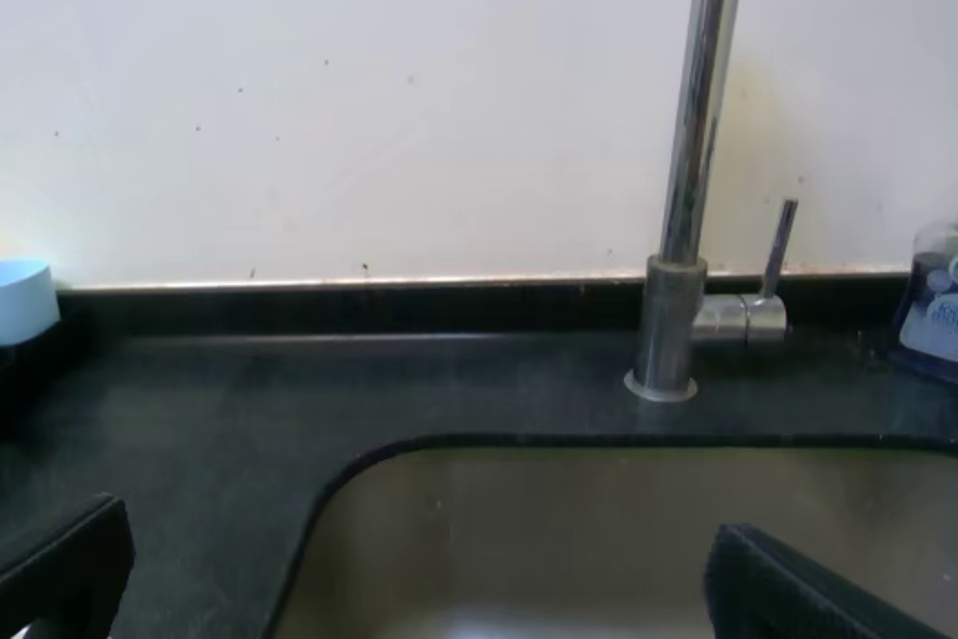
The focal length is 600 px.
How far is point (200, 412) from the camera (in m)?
0.43
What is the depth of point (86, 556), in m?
0.08
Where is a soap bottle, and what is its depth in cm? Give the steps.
Pixel: (949, 289)
Edges: (948, 224), (948, 378)
Apparent size = 378 − 224 = 154 px
Real size ≈ 10.5 cm
Depth = focal length × real size / apparent size = 600 × 10.5 / 154 = 40.9 cm
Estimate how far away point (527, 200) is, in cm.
47.0
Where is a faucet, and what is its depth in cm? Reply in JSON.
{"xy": [684, 200], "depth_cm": 36.8}
